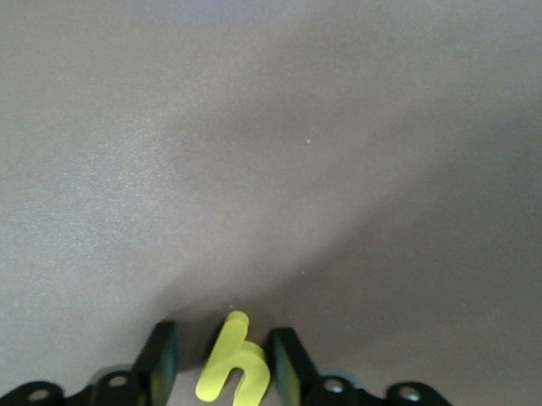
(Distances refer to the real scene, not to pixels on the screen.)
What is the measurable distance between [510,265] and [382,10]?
3.83 inches

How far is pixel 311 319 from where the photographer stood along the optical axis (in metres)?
0.153

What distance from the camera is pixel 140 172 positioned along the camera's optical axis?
148 mm

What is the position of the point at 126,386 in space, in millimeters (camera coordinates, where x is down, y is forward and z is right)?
(50, 114, -39)

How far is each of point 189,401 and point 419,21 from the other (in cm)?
15.8

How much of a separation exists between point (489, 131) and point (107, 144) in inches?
5.17

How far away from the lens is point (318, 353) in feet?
0.508

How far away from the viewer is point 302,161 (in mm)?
146

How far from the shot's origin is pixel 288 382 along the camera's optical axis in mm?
125

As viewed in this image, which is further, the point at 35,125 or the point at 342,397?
the point at 35,125

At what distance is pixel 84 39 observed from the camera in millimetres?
142

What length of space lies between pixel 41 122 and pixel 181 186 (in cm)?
5.5

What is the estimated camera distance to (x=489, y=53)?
13.9 cm

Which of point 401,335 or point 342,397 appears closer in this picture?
point 342,397

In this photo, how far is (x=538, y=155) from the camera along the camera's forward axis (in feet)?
0.468

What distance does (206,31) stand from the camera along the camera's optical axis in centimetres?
14.1

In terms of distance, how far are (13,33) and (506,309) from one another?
19.9 centimetres

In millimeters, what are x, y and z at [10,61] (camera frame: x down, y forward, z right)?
(-50, 144, -93)

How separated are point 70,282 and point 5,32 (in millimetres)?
92

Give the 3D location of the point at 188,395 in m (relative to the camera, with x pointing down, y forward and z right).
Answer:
(0.073, 0.159, -0.031)
